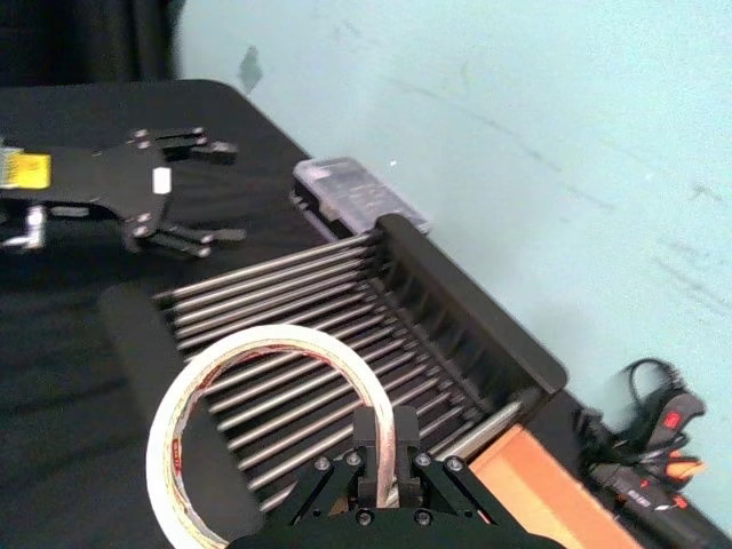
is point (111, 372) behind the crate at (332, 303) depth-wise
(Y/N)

N

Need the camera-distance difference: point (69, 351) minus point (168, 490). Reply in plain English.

By about 18.7 cm.

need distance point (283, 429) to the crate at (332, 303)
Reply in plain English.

I get 13.7 cm.

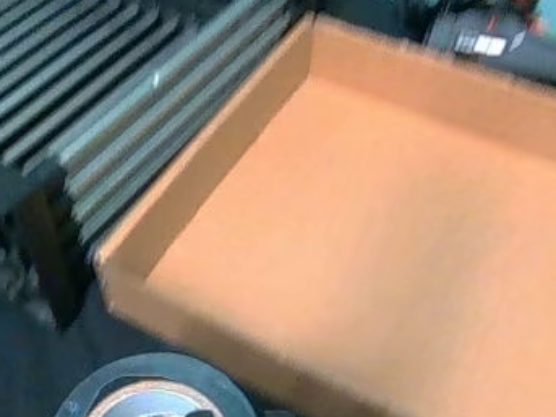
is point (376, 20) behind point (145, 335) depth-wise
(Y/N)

Y

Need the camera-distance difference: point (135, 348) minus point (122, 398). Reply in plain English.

By about 8.7 cm.

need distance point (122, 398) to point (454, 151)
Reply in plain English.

I get 24.4 cm.

